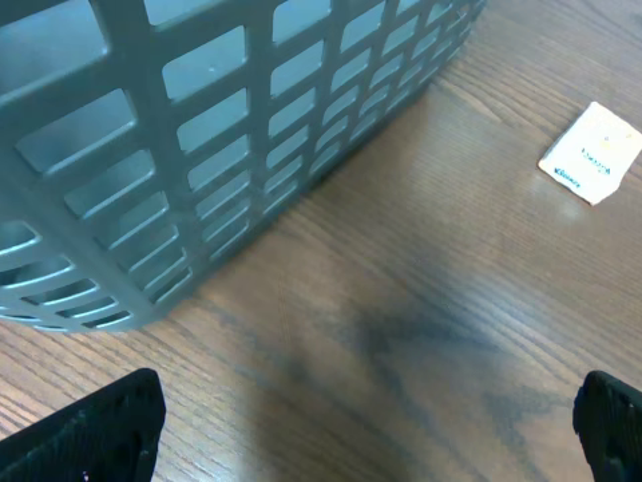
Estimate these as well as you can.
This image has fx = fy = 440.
Q1. Give me the range from the camera to point [479, 289]. Answer in centimeters. Digits only.
A1. 27.1

Q2. Which of these is closer to the viewer: point [459, 342] or point [606, 454]?
A2. point [606, 454]

Q3. Please give distance of point [308, 22] from point [479, 289]. Answer in centimeters. Digits only.
A3. 19.8

